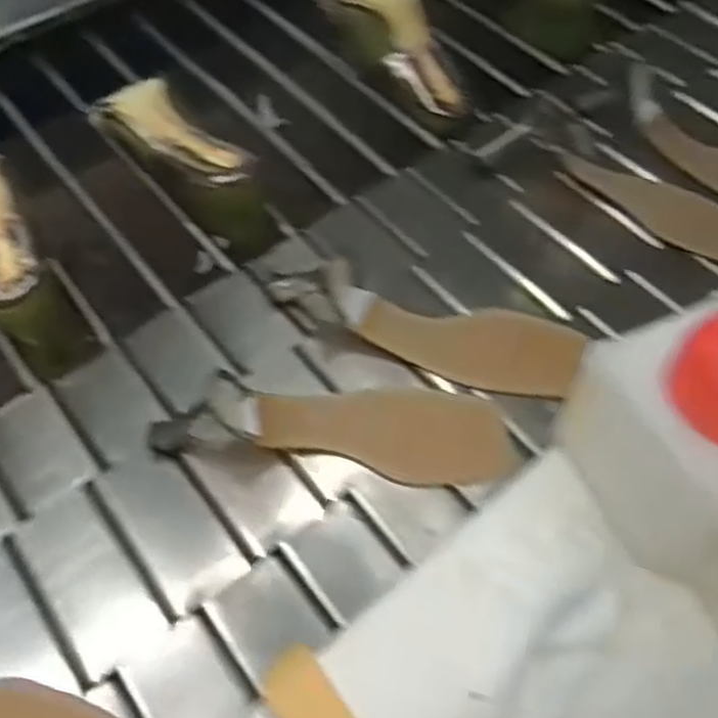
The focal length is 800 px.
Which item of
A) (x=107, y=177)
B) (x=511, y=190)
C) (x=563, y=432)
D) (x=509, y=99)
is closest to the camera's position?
(x=563, y=432)

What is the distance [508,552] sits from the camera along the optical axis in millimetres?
488

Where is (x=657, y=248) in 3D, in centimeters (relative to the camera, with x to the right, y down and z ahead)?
(26.3, -9.9, 70.7)

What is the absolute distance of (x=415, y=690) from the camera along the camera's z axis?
1.549 ft

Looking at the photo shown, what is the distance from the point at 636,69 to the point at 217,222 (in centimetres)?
42.6

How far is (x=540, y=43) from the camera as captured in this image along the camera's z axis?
838mm

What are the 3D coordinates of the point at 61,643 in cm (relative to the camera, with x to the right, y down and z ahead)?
(-19.0, 18.1, 52.3)

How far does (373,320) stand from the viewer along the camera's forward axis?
656 mm

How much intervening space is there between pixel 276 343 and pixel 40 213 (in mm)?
362

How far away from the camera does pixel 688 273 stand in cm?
69.9

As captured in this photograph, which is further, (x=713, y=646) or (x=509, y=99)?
(x=509, y=99)

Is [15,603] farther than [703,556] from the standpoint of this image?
Yes

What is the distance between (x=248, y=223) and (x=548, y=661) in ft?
1.49

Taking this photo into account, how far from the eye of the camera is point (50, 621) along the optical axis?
0.53 meters

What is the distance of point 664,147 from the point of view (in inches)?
29.29

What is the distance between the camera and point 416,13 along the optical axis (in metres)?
0.78

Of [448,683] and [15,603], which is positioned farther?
[15,603]

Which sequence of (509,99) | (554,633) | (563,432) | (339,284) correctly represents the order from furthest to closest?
1. (509,99)
2. (339,284)
3. (563,432)
4. (554,633)

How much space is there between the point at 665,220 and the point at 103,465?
0.51 meters

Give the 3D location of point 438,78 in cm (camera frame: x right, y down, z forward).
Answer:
(7.9, -28.1, 77.7)

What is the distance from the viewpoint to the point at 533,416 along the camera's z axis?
0.65m

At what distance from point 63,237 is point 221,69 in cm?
31.6

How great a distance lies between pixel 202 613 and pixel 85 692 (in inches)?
3.27
